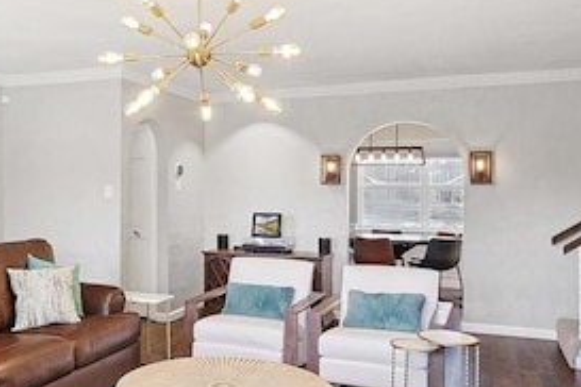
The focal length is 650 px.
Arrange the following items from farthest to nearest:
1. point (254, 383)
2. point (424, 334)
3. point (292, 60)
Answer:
point (292, 60)
point (424, 334)
point (254, 383)

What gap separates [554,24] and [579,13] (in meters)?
0.27

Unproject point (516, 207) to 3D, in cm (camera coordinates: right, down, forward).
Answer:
(203, 12, 683)

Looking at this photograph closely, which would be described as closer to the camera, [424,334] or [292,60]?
[424,334]

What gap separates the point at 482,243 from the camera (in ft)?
22.6

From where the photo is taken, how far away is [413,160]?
10.3 metres

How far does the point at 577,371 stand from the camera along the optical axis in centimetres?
555

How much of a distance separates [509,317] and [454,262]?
102 centimetres

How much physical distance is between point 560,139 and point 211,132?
3.44m

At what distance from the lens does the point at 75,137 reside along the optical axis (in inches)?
228

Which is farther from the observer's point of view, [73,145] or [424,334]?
[73,145]

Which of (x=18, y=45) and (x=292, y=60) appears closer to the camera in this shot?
(x=18, y=45)

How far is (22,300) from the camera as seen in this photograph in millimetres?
3890

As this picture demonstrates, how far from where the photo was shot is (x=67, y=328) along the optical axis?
12.8ft

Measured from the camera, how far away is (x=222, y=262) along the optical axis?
685 centimetres

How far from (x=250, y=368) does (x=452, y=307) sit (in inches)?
68.4

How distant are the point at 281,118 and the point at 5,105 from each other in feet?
9.75

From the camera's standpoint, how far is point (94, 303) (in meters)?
4.33

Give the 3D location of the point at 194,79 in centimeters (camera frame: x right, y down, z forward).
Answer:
(-104, -121, 684)

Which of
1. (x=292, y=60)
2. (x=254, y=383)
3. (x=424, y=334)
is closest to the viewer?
(x=254, y=383)

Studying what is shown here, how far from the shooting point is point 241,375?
315 centimetres

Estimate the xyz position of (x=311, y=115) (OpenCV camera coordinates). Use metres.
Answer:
(0.17, -0.84, 7.22)

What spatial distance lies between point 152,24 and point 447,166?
271 inches
